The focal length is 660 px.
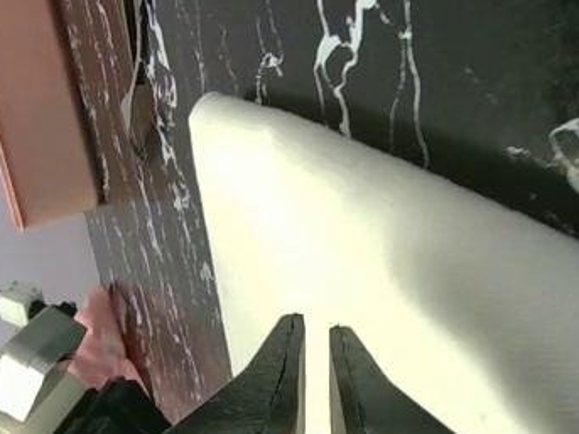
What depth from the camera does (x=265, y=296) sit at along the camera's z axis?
10.49 inches

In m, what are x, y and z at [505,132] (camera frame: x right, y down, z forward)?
(0.049, -0.019, 0.149)

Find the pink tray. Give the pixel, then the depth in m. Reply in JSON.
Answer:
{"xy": [27, 71], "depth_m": 0.673}

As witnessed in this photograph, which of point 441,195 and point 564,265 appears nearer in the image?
point 564,265

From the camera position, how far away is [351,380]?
4.09 inches

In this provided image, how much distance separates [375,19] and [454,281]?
8.3 centimetres

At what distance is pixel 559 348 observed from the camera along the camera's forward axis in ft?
0.373

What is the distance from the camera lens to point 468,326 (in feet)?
0.441

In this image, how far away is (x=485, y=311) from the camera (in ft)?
0.430

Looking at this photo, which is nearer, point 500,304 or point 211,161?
point 500,304

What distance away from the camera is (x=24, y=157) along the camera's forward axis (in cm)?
66.9

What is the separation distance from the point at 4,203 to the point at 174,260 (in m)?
0.515

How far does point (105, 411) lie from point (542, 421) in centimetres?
28.1

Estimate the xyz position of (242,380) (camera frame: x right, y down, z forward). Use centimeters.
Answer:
(-0.7, 2.6, 10.4)

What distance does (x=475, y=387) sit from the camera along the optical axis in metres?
0.133

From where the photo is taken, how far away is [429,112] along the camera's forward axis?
17.3 cm

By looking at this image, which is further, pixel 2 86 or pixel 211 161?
pixel 2 86

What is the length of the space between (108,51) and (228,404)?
17.99 inches
